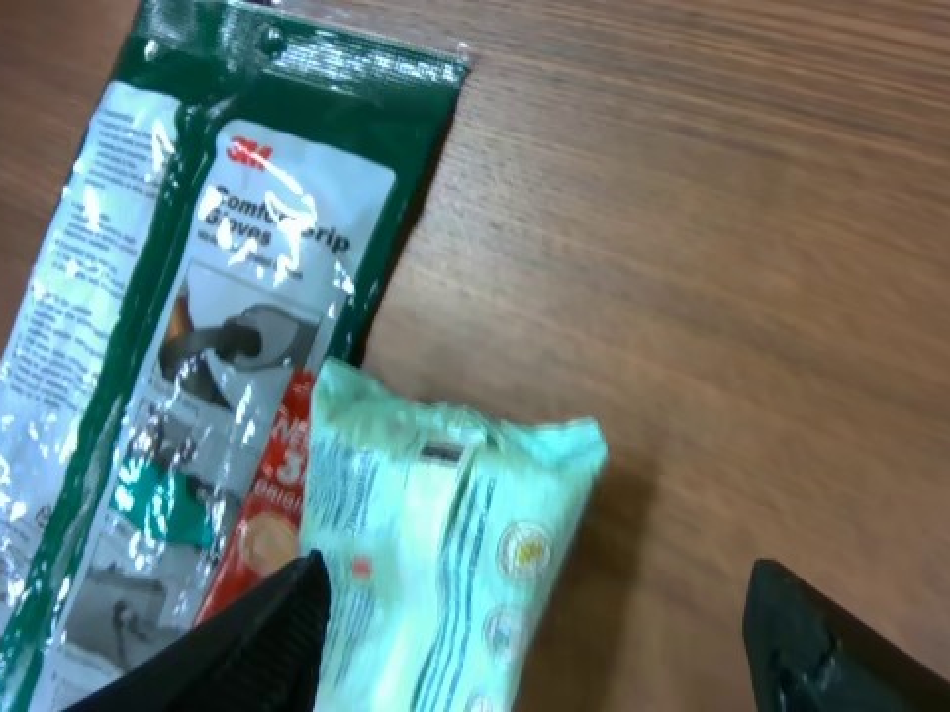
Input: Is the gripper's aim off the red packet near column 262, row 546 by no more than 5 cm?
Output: No.
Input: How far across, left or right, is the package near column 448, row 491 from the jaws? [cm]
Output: Left: 2.0 cm.
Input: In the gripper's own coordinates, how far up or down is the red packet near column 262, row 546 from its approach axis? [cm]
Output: Down: 5.7 cm.
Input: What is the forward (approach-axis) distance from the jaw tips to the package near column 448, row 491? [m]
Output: 0.049 m.
